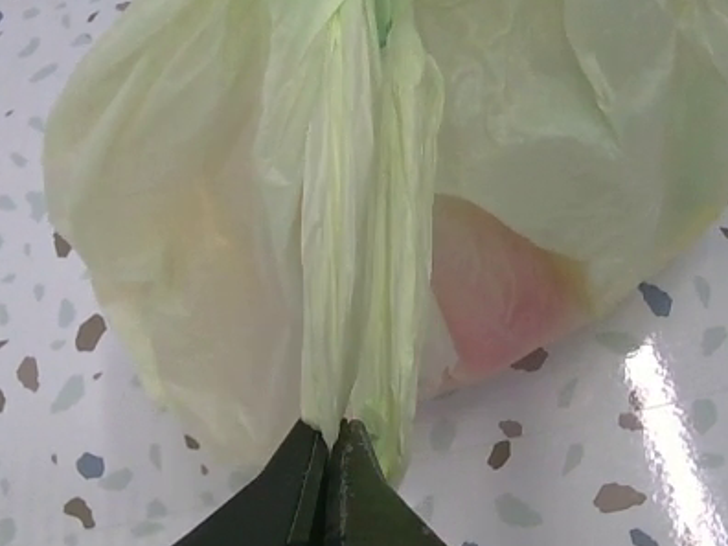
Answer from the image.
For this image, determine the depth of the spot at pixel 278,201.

about 5.6 inches

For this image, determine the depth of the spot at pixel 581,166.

about 7.7 inches

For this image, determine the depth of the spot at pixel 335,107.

about 5.5 inches

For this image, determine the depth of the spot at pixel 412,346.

about 5.2 inches

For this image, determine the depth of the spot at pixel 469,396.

about 12.8 inches

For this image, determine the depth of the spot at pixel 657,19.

about 7.4 inches

